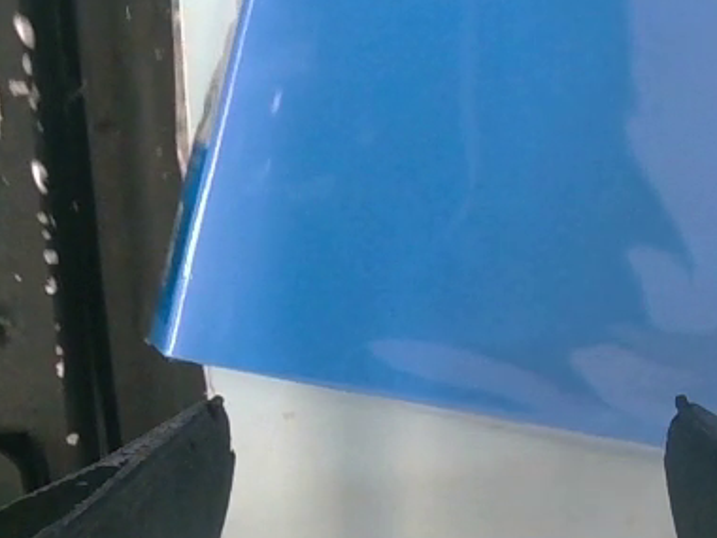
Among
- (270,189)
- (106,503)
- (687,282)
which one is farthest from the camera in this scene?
(687,282)

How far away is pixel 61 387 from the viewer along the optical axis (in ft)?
0.711

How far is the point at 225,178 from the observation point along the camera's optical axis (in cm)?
19.7

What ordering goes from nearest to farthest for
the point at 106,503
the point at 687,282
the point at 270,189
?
the point at 106,503
the point at 270,189
the point at 687,282

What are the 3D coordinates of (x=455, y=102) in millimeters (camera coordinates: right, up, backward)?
(24, 40, -201)

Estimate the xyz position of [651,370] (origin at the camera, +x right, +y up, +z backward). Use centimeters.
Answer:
(8.5, -2.9, -22.7)

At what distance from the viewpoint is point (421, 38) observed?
7.80 inches

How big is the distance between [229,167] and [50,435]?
0.282ft

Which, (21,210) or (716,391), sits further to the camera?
(716,391)

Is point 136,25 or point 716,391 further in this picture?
point 716,391

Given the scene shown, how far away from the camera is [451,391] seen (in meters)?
0.211

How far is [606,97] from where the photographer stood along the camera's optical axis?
0.207m

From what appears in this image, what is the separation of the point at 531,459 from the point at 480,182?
0.086 m

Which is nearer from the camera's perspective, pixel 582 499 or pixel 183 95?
pixel 183 95

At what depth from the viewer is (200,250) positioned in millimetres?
198

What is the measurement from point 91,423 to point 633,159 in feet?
0.528

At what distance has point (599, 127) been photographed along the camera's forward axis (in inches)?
8.20

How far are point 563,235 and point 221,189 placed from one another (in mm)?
87

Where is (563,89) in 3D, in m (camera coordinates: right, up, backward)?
(0.052, 0.045, -0.205)

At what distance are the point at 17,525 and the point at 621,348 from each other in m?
0.171

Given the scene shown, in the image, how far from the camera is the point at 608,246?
0.704 ft

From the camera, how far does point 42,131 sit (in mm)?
207

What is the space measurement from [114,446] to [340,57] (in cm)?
12.2
